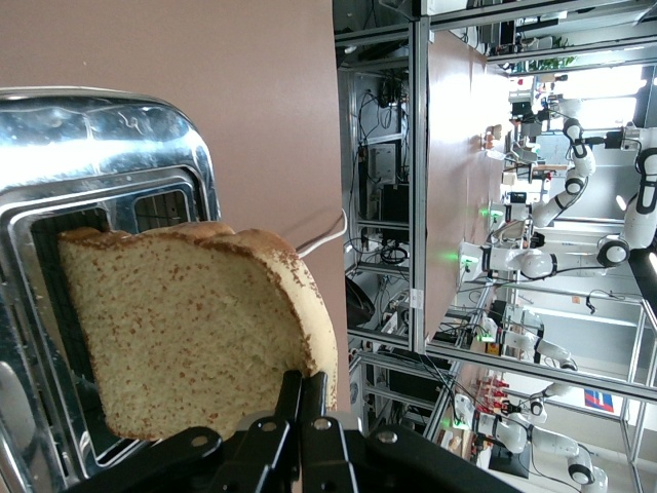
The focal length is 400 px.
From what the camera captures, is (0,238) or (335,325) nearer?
(0,238)

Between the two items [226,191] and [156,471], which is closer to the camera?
[156,471]

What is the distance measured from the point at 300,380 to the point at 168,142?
162mm

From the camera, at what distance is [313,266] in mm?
743

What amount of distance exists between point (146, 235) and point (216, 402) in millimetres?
80

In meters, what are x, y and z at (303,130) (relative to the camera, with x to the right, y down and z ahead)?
(-0.047, -0.199, 0.674)

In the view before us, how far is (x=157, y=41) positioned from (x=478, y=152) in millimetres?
2080

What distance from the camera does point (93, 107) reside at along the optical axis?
0.642 feet

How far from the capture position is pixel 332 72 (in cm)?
73.8

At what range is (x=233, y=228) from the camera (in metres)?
0.548

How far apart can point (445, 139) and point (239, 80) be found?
1.167m

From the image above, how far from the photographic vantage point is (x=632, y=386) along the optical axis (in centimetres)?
124.3

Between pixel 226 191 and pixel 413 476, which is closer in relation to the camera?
pixel 413 476

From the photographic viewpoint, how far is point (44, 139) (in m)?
0.176

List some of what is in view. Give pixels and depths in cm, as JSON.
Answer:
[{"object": "darker crust", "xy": [269, 248], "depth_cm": 15.4}]

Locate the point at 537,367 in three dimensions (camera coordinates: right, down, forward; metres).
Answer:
(0.725, 0.418, 1.385)

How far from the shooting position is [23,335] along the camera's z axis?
0.178 meters

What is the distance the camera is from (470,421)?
7.130 feet
